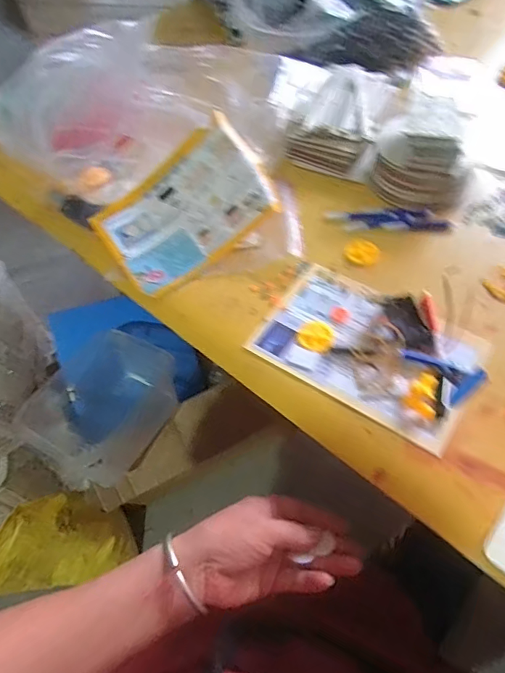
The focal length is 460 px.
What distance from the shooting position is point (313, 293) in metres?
0.511

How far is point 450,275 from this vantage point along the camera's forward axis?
51.1 centimetres

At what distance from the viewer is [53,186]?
2.137ft

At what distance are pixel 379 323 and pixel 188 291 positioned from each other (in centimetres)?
21.3

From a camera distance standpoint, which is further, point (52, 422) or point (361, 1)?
point (52, 422)

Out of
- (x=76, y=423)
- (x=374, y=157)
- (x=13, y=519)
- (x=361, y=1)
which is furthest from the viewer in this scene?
(x=76, y=423)

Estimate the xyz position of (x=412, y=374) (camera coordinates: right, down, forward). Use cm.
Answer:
(15.1, 3.6, 43.6)

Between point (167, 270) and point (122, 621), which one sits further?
point (167, 270)

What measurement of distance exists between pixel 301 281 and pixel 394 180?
0.606ft

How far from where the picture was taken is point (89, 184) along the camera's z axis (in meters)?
0.624

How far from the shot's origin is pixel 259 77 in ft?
2.141

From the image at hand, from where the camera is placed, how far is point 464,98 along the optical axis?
70.4 centimetres

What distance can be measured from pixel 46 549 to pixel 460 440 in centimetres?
79.7

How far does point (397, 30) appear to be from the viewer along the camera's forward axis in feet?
2.402

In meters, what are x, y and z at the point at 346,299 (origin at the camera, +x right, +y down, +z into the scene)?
(0.102, -0.041, 0.503)

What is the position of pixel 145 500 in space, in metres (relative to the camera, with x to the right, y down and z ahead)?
(-0.254, 0.389, 1.101)

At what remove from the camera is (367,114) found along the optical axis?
627 mm

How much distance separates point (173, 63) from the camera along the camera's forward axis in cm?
71.7

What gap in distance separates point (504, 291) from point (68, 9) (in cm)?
168.9

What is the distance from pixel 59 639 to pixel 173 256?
38.0 cm

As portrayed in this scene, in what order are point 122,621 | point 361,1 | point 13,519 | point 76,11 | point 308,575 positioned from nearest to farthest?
1. point 122,621
2. point 308,575
3. point 361,1
4. point 13,519
5. point 76,11

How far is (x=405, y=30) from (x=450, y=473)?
0.701 meters
